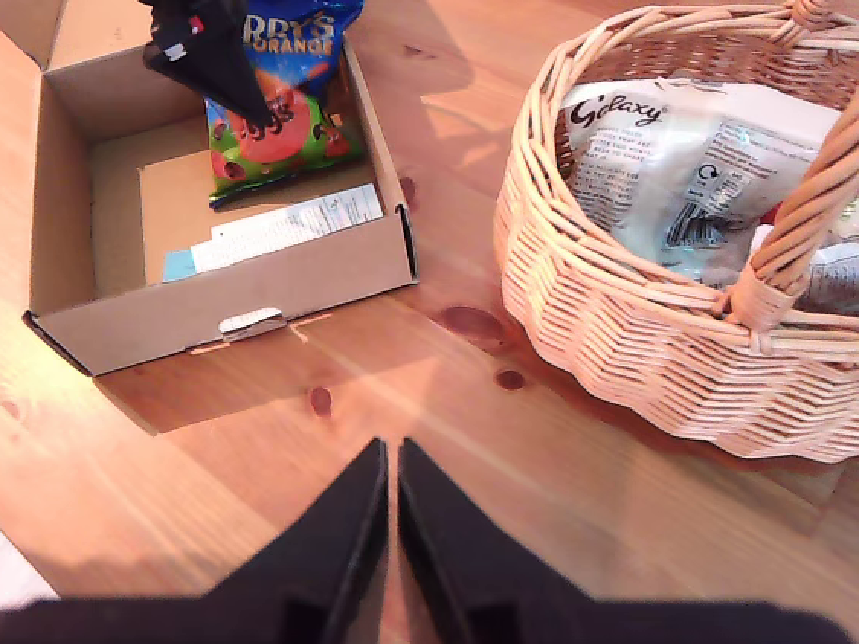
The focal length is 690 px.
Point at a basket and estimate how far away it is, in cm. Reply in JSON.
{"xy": [739, 371], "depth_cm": 24.2}
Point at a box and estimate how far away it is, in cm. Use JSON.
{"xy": [121, 139], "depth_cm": 50.3}
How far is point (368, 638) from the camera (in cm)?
10.3
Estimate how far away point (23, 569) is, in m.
0.341
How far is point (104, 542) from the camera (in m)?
0.343
